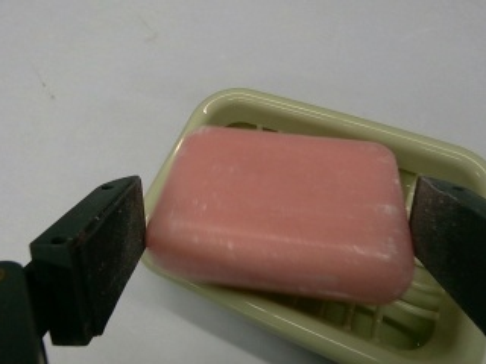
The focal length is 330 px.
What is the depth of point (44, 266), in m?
0.062
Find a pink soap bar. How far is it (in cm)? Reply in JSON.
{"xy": [287, 179], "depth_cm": 9.1}
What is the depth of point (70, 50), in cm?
21.5
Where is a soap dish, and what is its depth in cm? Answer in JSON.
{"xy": [415, 329], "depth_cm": 11.5}
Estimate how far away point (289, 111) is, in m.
0.138
